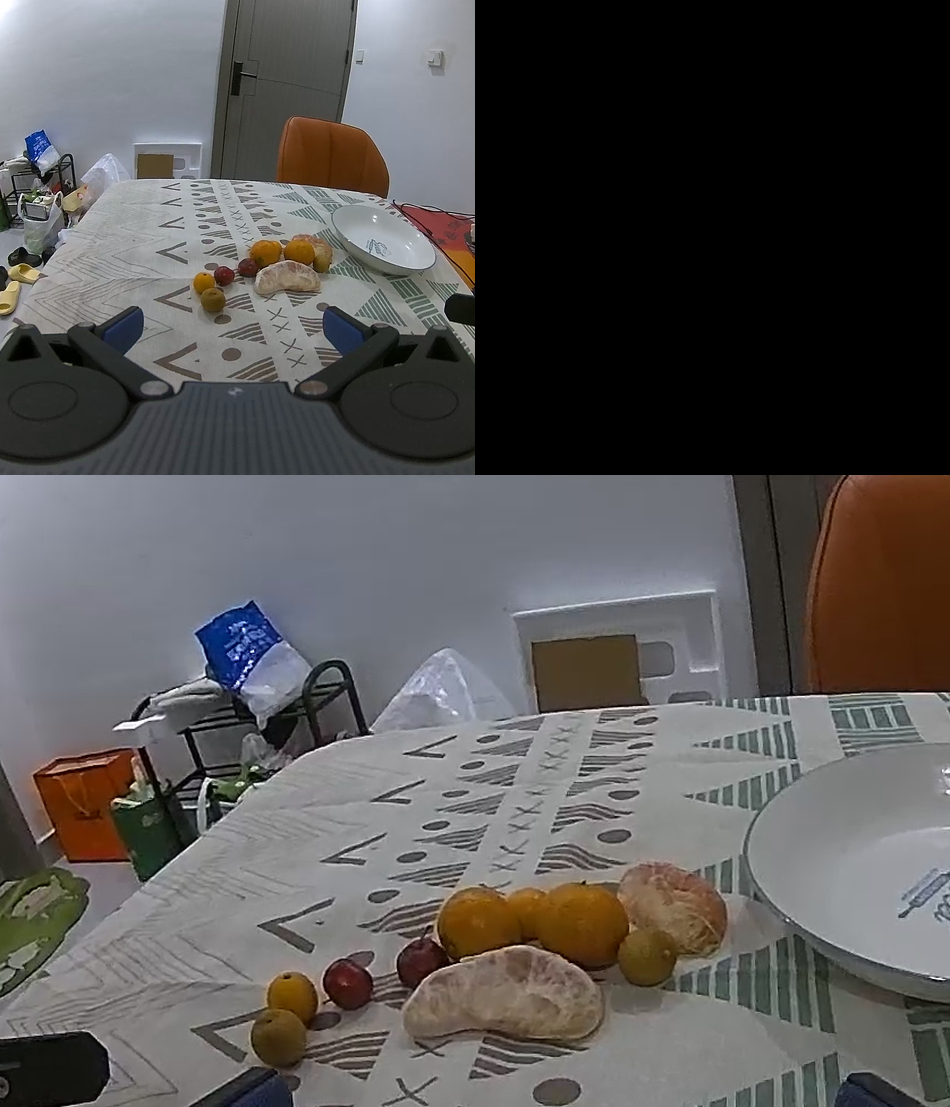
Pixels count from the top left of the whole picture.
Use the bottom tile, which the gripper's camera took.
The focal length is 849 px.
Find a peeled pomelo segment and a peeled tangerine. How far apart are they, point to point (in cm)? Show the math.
Peeled pomelo segment: at (507, 997), depth ~ 36.2 cm
Peeled tangerine: at (673, 906), depth ~ 39.4 cm
Gap in the image plane ~ 8.5 cm
Depth gap = 39.4 - 36.2 = 3.2 cm
Distance = sqrt(gap in the image plane**2 + depth gap**2) = sqrt(8.5**2 + 3.2**2) = 9.1 cm
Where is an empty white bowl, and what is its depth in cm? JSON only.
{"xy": [796, 863], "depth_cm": 39.1}
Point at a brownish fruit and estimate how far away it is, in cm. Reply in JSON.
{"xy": [278, 1036], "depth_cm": 35.8}
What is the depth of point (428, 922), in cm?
43.9
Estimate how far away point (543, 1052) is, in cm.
34.4
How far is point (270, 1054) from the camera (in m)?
0.359
